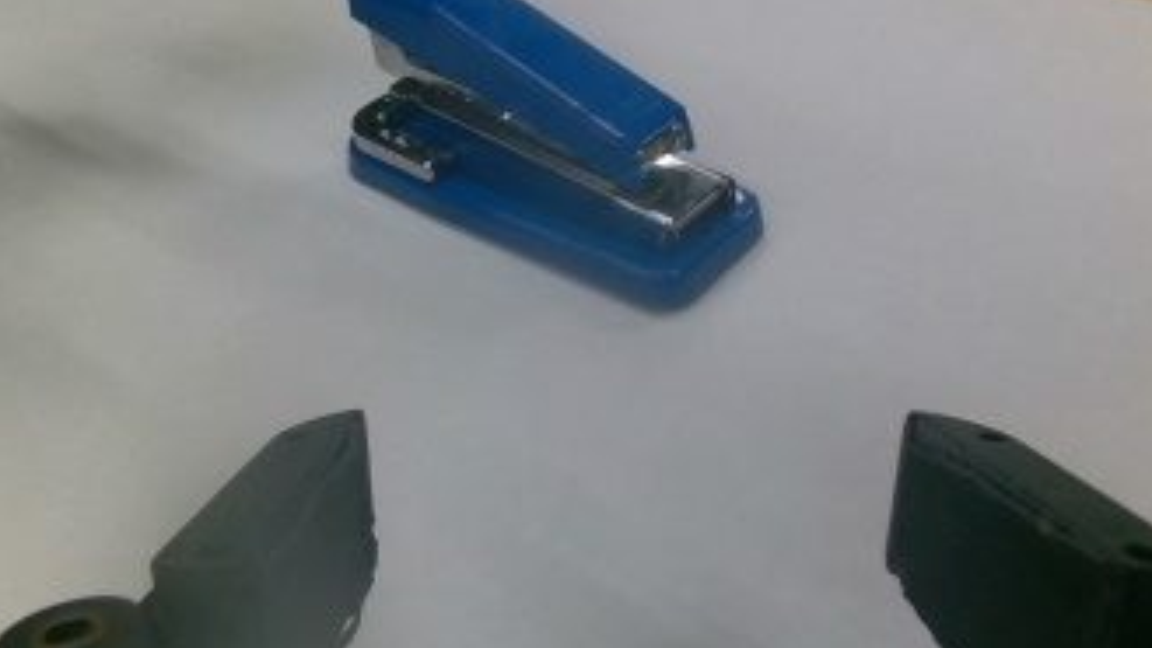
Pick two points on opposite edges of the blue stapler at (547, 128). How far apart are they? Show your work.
Actual span ≈ 5.7 cm
Edges: (496, 240), (587, 43)
Span in pixels = sqrt((587 - 496)^2 + (240 - 43)^2) = 217 px
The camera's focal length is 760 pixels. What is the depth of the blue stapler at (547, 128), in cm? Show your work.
Depth = focal length * actual span / span in pixels = 760 * 5.7 / 217 = 20.0 cm
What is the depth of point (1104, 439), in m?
0.159
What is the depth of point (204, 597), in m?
0.063
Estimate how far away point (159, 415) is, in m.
0.189
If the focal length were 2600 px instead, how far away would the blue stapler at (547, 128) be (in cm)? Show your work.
Depth = focal length * actual span / span in pixels = 2600 * 5.7 / 217 = 68.3 cm
